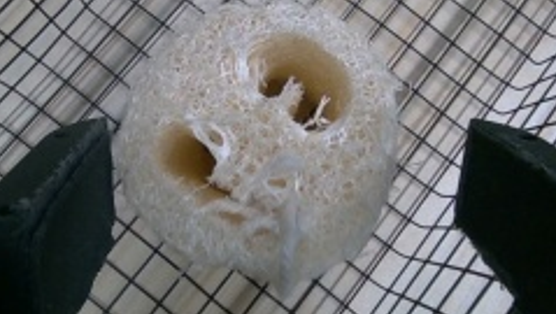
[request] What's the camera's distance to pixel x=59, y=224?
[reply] 7.2 cm.
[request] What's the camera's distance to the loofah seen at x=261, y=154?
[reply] 10.3 cm.
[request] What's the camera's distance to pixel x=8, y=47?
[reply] 17.7 cm.
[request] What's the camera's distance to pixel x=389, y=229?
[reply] 19.0 cm.
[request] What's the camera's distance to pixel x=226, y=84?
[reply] 10.6 cm.
